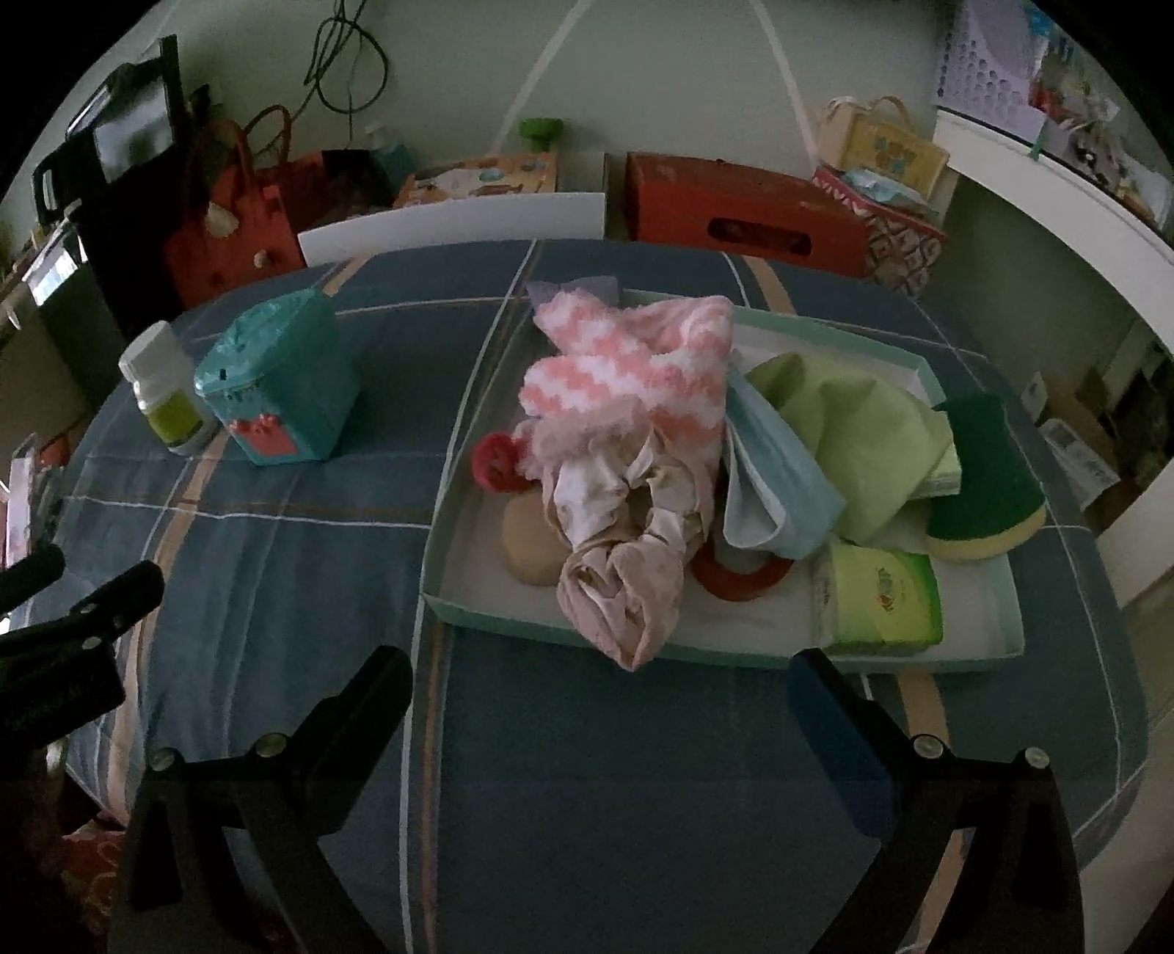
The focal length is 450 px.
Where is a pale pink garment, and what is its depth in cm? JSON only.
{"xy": [625, 412], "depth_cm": 15.8}
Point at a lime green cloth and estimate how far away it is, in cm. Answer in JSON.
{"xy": [874, 439], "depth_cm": 19.5}
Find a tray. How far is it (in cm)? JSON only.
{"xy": [470, 588], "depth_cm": 19.3}
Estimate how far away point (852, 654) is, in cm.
16.9
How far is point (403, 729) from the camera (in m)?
0.159
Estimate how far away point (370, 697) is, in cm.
7.8
